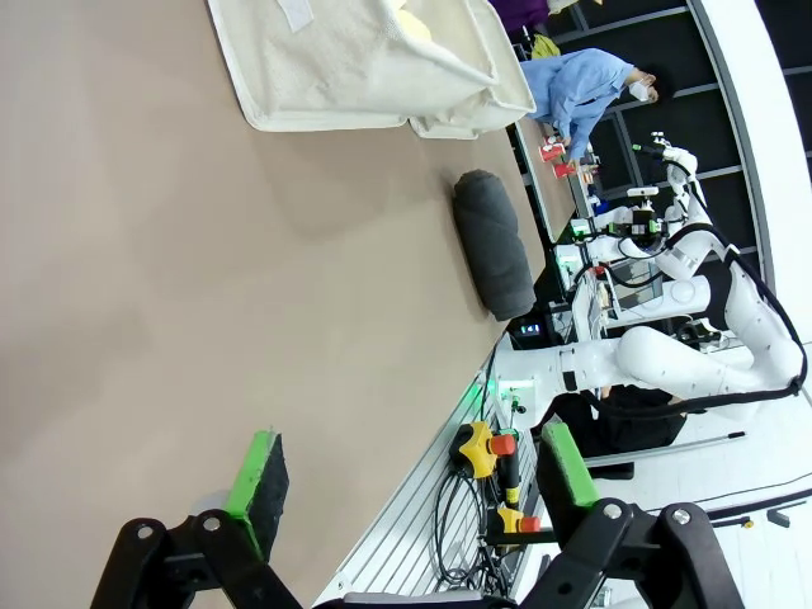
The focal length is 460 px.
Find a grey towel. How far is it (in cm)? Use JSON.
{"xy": [495, 240], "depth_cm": 60.8}
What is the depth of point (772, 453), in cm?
252.5
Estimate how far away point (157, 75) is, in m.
0.24
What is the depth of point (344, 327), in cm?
37.1
